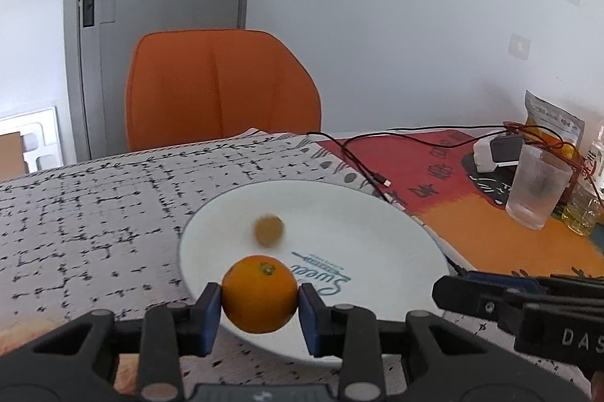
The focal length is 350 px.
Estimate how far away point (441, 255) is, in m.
0.246
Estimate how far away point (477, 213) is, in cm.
39.7
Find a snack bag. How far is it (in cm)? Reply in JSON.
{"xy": [554, 122], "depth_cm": 46.9}
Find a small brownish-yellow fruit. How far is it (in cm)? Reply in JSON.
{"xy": [268, 230], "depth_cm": 29.2}
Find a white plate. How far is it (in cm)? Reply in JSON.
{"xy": [381, 238], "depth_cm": 29.5}
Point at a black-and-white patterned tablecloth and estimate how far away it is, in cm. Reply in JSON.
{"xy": [56, 224], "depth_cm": 29.8}
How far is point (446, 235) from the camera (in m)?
0.349
